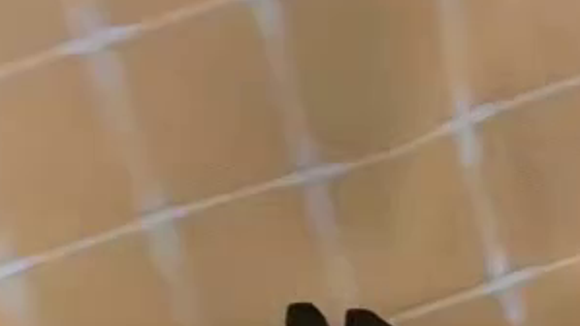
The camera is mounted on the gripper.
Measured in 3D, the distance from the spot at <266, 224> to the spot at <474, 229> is 4.1 centimeters.
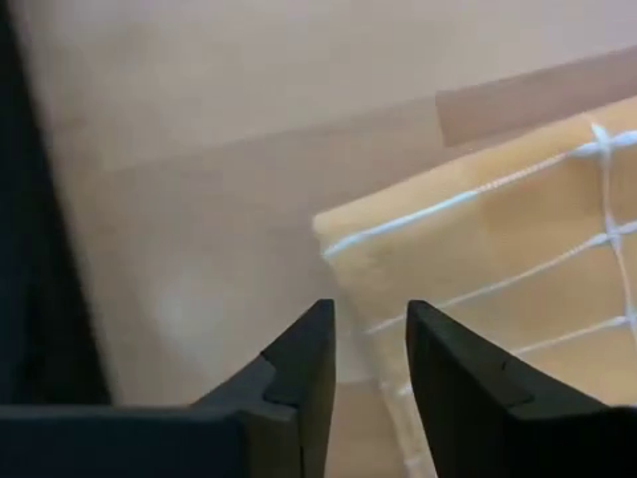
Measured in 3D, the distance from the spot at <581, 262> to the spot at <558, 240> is 1.0 centimeters.
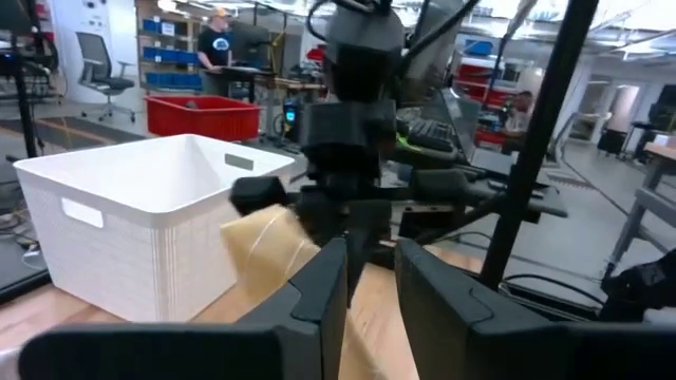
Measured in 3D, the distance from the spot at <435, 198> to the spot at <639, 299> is 62.2 centimeters.
